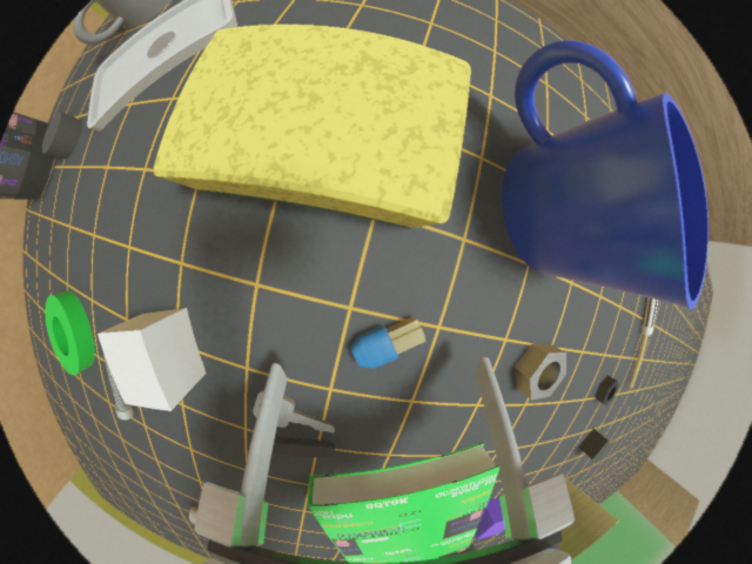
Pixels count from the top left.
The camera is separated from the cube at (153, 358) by 2.8 inches.
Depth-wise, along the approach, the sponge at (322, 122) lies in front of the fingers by 0.8 inches.
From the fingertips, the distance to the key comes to 2.3 inches.
